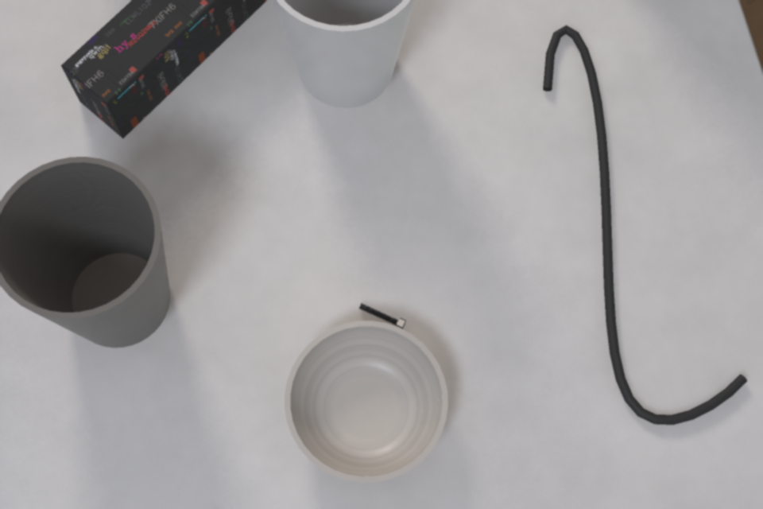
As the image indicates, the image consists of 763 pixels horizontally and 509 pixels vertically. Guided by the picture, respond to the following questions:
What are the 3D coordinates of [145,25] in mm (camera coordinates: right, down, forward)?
(-132, -128, 632)

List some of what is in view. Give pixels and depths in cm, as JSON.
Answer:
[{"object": "bowl", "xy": [366, 402], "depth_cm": 61.0}]

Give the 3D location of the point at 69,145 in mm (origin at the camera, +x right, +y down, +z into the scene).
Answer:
(-182, -64, 659)

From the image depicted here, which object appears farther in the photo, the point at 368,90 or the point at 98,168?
the point at 368,90

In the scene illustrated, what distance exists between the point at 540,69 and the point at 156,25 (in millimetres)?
227

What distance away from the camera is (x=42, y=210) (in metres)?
0.565

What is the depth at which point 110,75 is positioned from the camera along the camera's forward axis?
2.040ft

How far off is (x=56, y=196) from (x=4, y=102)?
13.4cm

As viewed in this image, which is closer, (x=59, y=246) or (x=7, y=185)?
(x=59, y=246)

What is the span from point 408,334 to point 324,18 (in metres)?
0.203

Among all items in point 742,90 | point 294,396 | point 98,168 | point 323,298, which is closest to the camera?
point 98,168

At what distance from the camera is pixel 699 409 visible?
611mm

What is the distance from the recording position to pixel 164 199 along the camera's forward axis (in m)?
0.649

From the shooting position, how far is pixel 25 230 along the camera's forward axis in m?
0.560

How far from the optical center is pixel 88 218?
0.593 metres

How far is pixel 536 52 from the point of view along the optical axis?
2.244ft

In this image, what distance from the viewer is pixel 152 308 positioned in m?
0.580

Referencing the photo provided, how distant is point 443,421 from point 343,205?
0.142 metres
